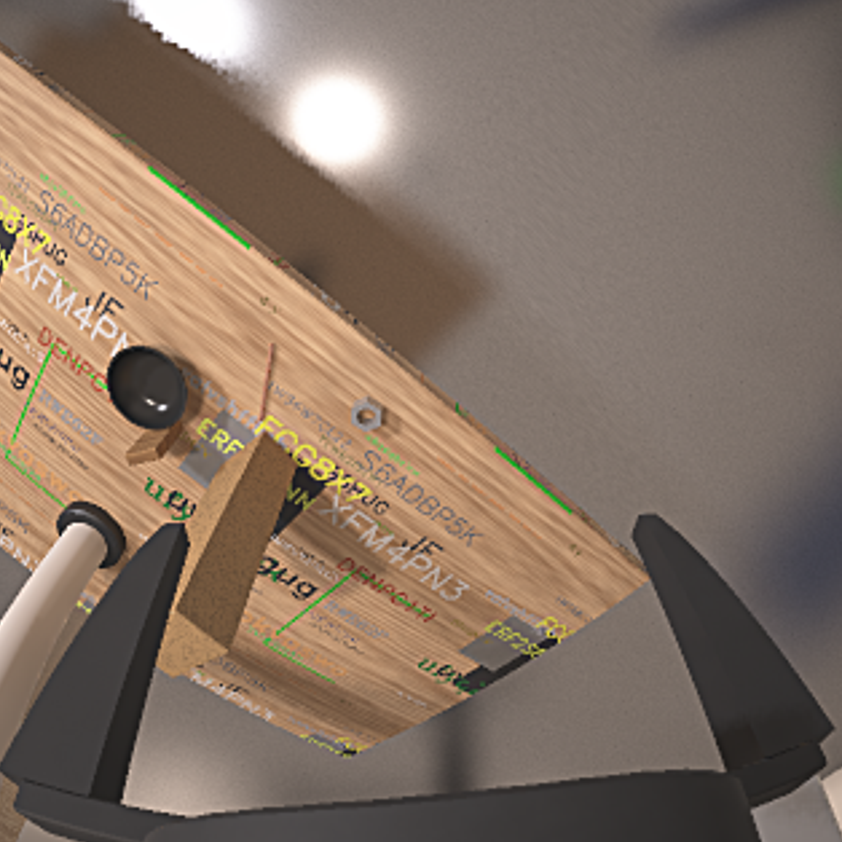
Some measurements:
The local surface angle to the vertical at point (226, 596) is 0°.
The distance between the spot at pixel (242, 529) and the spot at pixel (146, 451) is 13.3 centimeters.
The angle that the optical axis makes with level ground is 62°.
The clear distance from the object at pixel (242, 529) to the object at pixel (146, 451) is 5.1 centimeters.
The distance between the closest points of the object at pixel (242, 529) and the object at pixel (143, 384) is 6.3 centimeters.
